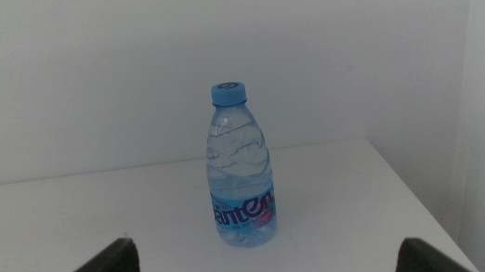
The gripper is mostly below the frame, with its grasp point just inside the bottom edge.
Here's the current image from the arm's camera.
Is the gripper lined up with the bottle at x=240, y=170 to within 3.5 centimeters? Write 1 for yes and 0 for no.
0
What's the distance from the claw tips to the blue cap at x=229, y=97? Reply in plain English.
From the end effector fingertips to the blue cap at x=229, y=97 it is 27.2 centimeters.
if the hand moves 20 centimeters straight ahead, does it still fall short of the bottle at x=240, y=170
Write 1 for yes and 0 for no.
1
